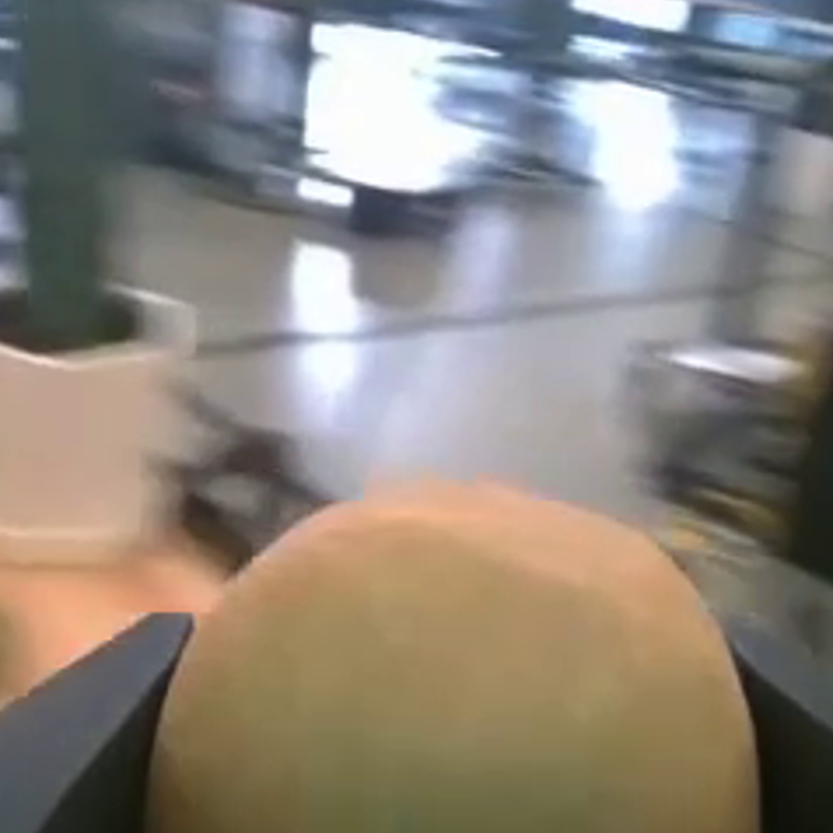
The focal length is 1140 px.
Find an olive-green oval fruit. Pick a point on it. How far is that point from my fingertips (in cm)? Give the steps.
Where the fingertips would meet: at (465, 657), depth ≈ 10.9 cm
Olive-green oval fruit: at (453, 810), depth ≈ 7.4 cm
Forward = object depth - fingertip depth = 7.4 - 10.9 = -3.5 cm
Right of the fingertips ≈ -0.4 cm
Down from the fingertips ≈ 0.4 cm
Straight-line distance = sqrt(forward^2 + right^2 + down^2) = sqrt((-3.5)^2 + (-0.4)^2 + 0.4^2) = 3.5 cm
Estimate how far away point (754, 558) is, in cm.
241.2
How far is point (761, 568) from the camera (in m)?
2.38
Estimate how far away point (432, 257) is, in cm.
424.8
